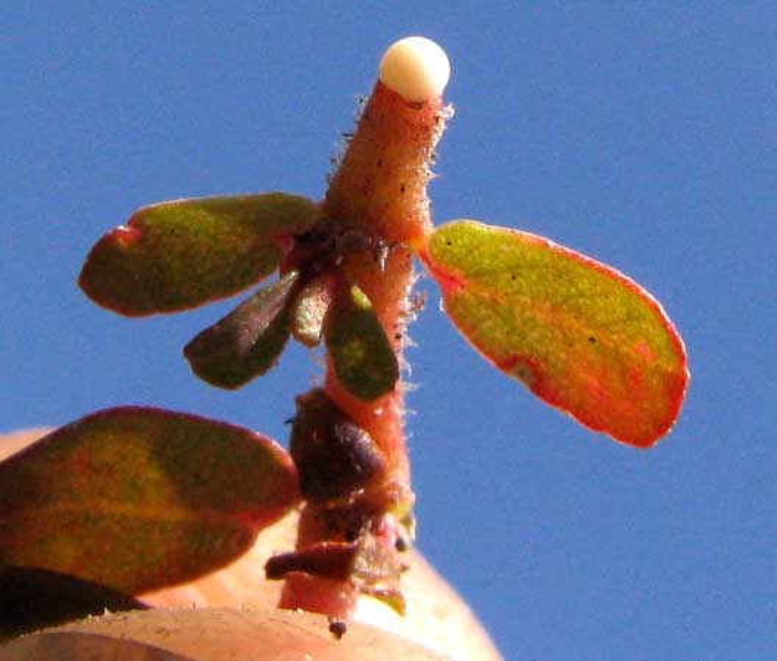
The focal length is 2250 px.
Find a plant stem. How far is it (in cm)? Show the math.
Pixel: (387, 281)
Edge pixels: (343, 613), (396, 96)
Span in the image = √((396 - 343)² + (613 - 96)²) = 520 px
Real span ≈ 1.1 cm
Distance from the camera = focal length · real span / span in the image = 2250 · 1.1 / 520 = 4.8 cm
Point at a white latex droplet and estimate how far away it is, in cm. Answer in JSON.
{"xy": [415, 69], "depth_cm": 4.7}
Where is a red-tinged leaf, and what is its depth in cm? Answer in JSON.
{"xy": [564, 327], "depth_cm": 4.9}
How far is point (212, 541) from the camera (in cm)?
4.9
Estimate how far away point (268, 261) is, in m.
0.05
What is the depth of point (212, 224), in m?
0.05
